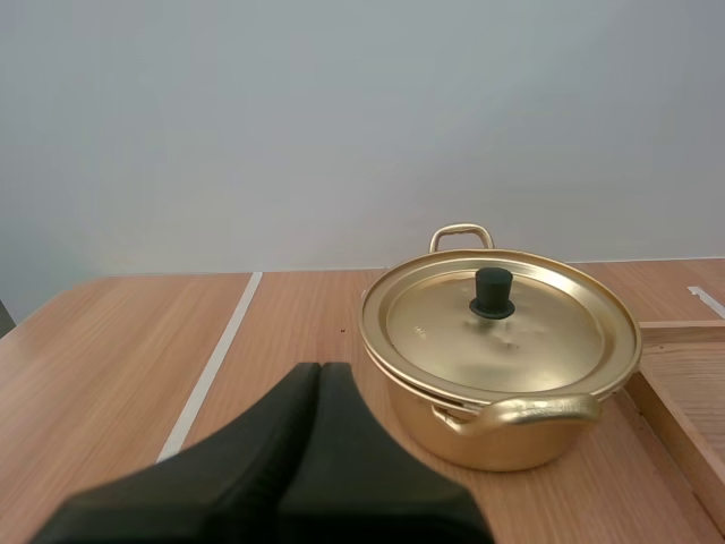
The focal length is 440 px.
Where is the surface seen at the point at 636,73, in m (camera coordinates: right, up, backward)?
(0.237, 0.177, -0.390)

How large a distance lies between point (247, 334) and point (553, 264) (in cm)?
26.4

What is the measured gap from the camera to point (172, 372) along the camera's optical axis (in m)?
0.35

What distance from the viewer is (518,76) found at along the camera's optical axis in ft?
1.29

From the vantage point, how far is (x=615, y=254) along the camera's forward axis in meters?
0.48

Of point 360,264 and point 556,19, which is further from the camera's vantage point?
point 360,264

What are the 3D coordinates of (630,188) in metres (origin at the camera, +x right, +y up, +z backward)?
(0.265, 0.084, -0.445)

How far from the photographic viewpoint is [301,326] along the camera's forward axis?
405mm

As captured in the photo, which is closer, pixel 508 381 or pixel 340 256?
pixel 508 381

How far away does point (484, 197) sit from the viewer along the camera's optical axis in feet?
1.49

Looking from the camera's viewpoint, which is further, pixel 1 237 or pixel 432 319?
pixel 1 237

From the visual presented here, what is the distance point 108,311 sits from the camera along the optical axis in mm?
441

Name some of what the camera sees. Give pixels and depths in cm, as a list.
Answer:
- pot [499, 435]: 23.0 cm
- black knob [493, 292]: 26.5 cm

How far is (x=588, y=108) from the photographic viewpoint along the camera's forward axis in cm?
40.6

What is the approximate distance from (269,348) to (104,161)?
264 millimetres

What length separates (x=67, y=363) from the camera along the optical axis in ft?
1.21

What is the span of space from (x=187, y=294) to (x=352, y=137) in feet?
0.78

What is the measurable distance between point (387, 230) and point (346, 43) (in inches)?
7.32
